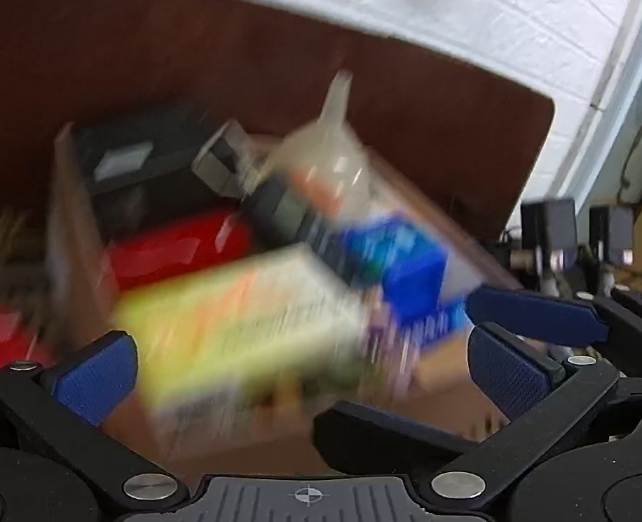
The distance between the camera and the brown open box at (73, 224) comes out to 28.6 centimeters.
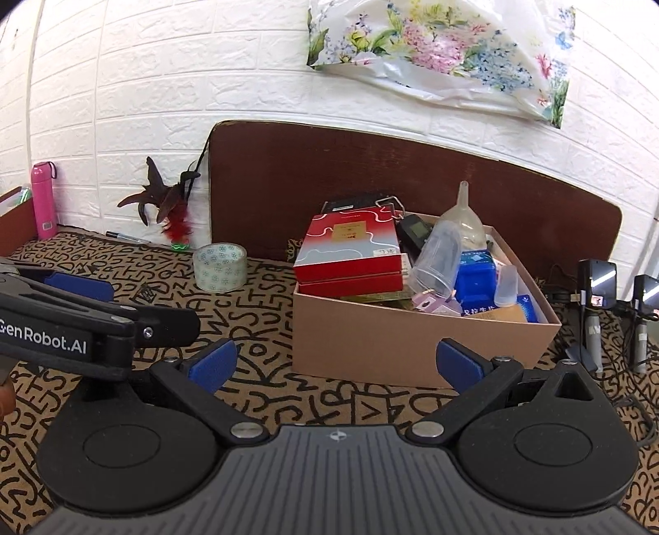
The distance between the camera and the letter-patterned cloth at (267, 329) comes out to 39.7 centimeters.
